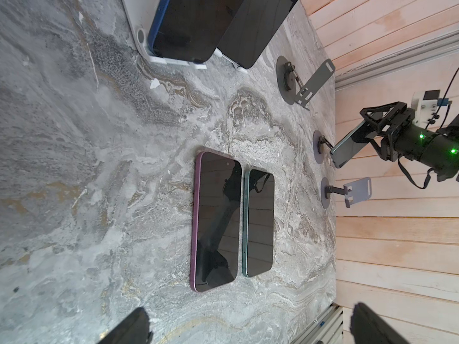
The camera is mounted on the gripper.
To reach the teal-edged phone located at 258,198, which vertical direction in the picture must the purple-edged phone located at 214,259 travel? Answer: up
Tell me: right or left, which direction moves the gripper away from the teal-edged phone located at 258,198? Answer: left
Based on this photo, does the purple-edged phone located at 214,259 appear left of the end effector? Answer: yes
